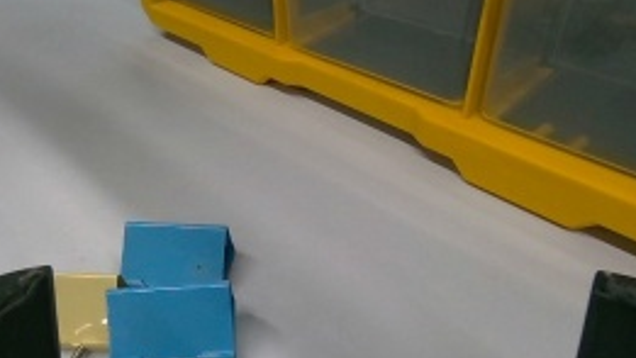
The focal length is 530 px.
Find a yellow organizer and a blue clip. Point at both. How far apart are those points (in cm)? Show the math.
Yellow organizer: at (573, 66), depth ~ 18.9 cm
Blue clip: at (179, 254), depth ~ 20.3 cm
Gap across the image ~ 15.9 cm
Depth gap = 20.3 - 18.9 = 1.4 cm
Straight-line distance = sqrt(gap across the image**2 + depth gap**2) = sqrt(15.9**2 + 1.4**2) = 16.0 cm
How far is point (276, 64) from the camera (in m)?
0.297
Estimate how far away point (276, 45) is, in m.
0.301
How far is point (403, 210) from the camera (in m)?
0.228
